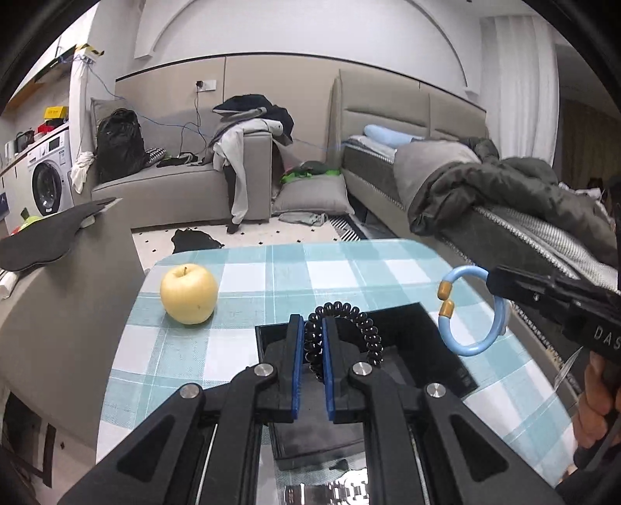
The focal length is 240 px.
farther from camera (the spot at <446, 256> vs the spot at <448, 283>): spot at <446, 256>
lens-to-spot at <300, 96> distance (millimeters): 1518
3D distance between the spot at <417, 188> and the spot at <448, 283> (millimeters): 743
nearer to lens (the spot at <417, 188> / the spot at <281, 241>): spot at <417, 188>
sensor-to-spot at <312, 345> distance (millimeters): 120
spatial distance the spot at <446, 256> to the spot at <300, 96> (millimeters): 1587
